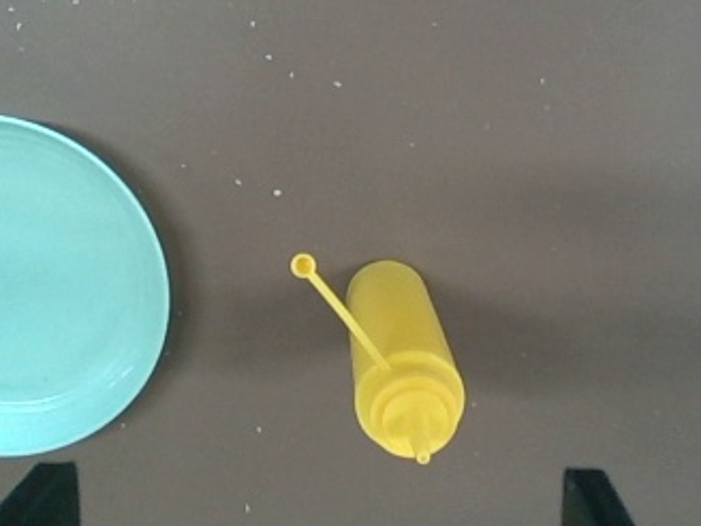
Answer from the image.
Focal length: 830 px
How far back from the lens is pixel column 642, row 157? Answer in centimetres. Number only.
47.0

How far back from the lens is pixel column 518, row 394? Answer in centimetres. Number only.
51.3

How far back from the lens is pixel column 612, row 242? Answer in centimetres. Number only.
48.5

How far back from the lens is pixel column 539, row 31? Answer in centimetres. Number only.
45.0

How far back from the lens is pixel column 9, row 507? Answer in centimetres. Number only.
13.7

How far back from the lens is pixel column 276, row 249? Answer in centimetres. Number only.
48.6

Distance of pixel column 571, row 497 from the lens? Answer in centimetres. Number only.
14.0

